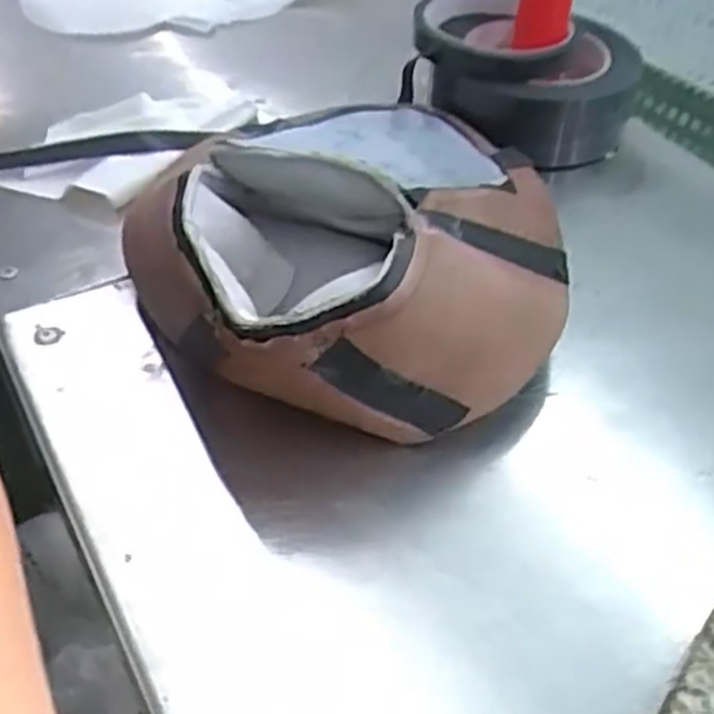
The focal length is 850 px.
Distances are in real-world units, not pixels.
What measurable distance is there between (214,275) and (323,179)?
0.238 feet

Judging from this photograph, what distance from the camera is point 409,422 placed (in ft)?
1.070

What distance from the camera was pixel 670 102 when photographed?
0.654 meters

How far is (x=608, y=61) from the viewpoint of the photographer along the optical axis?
1.659 ft

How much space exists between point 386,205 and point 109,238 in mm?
173

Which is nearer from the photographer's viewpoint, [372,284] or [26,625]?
[26,625]

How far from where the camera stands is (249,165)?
0.354m

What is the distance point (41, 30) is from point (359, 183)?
0.423 m

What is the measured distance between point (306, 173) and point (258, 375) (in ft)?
0.287

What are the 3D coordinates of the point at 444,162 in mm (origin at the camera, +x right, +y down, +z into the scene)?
(47, -106, 462)

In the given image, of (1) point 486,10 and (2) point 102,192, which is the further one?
(1) point 486,10

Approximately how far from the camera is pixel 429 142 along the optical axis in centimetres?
47.9

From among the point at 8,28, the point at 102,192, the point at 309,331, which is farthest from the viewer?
the point at 8,28

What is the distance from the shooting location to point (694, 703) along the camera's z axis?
9.96 inches

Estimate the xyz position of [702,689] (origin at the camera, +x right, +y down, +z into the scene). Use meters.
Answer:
(0.103, 0.099, 0.256)

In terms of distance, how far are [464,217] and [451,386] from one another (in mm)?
111

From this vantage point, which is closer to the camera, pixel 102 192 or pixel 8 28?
pixel 102 192

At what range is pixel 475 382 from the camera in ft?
1.068

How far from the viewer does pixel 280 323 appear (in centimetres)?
28.7

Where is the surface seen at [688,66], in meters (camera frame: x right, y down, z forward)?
(0.298, -0.261, 0.762)

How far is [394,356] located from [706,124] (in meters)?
0.467

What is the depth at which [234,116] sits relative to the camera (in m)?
0.505

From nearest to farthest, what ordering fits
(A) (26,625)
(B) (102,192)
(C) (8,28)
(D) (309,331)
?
(A) (26,625), (D) (309,331), (B) (102,192), (C) (8,28)
